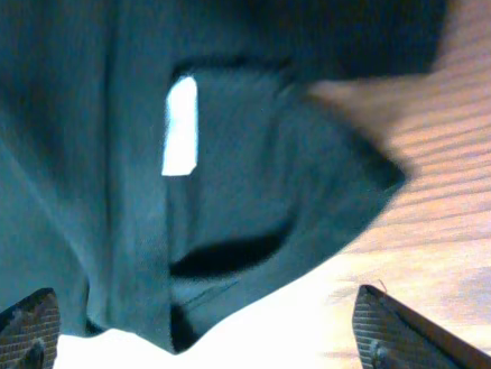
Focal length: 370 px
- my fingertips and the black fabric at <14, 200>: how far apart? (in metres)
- 0.108 m
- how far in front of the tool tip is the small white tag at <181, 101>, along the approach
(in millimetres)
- 63 mm
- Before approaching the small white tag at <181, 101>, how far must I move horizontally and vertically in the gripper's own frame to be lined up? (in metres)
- 0.009 m to the left, 0.043 m up
